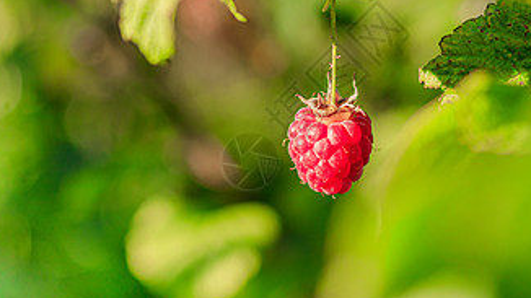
what depth is the serrated green leaf at pixel (489, 48) at
(Unit: millimetres) Leave out the unit.

184

what depth is the raspberry at pixel (329, 144) at
(Unit: millimetres) Leave out the unit.

212

For a two-finger grasp, how wide is the raspberry at pixel (329, 144) in millimetres? Leave out the unit.

18

